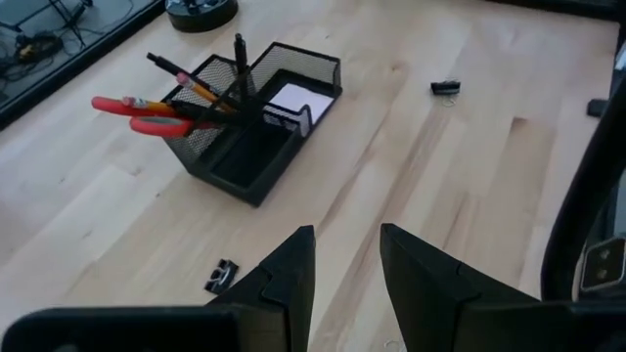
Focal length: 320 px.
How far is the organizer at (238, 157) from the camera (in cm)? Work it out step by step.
Actual size ~ 14.3 cm
Edges: (198, 67), (303, 144)
Apparent size = sqrt((303 - 198)**2 + (144 - 67)**2) = 130 px
Depth = focal length * actual size / apparent size = 320 * 14.3 / 130 = 35.2 cm
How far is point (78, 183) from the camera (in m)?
0.394
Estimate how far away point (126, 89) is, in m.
0.488
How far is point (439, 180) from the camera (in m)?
0.347
